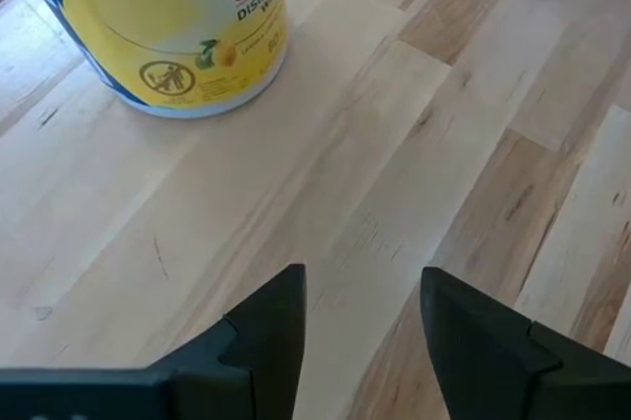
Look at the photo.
Q1. What is the vertical displacement of the yellow label from the gripper axis in the gripper's frame?
1) down by 6.3 cm
2) up by 6.3 cm
A1. 2

Q2. Would you need to slide right to line up with the yellow label?
1) No
2) Yes
A2. 1

Q3. I need the approach-axis distance from the fingertips to the yellow label.
1) 5.5 cm
2) 9.1 cm
A3. 2

